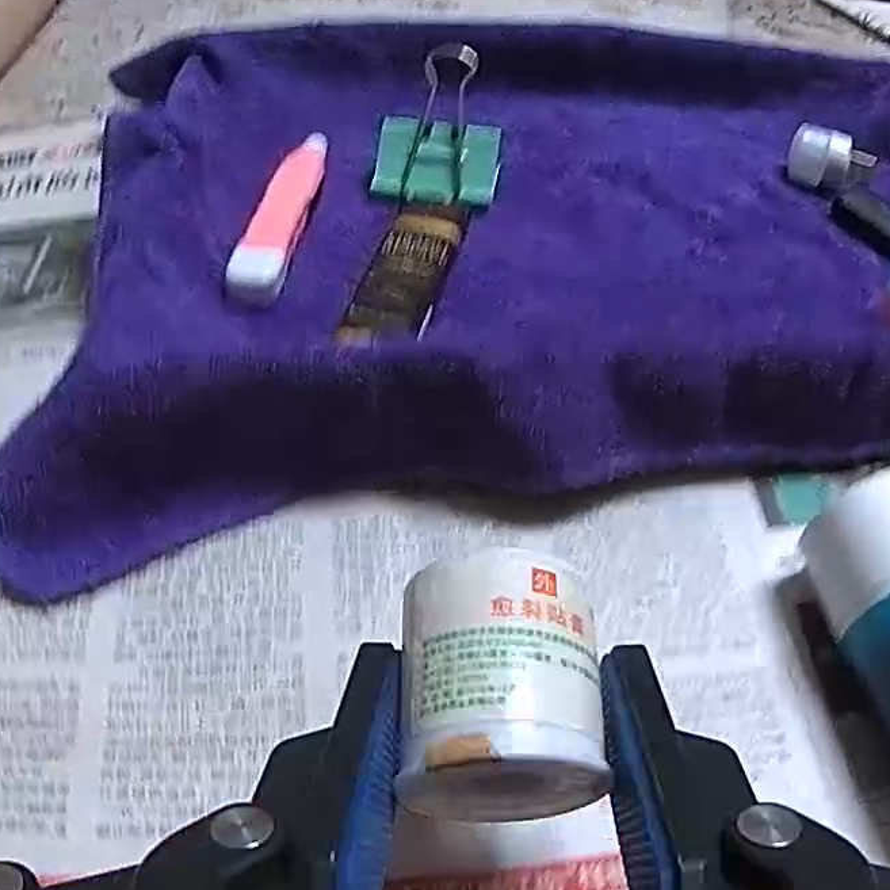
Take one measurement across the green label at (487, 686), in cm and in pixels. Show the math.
Real size ~ 2.5 cm
Edges: (403, 686), (599, 686)
Apparent size = 599 - 403 = 196 px
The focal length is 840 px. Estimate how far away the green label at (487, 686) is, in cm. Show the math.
Distance from the camera = focal length * real size / apparent size = 840 * 2.5 / 196 = 10.7 cm
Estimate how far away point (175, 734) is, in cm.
15.4
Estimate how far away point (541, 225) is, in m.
0.27
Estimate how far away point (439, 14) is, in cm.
42.2
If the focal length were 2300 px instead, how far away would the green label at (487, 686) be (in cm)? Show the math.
Distance from the camera = focal length * real size / apparent size = 2300 * 2.5 / 196 = 29.3 cm
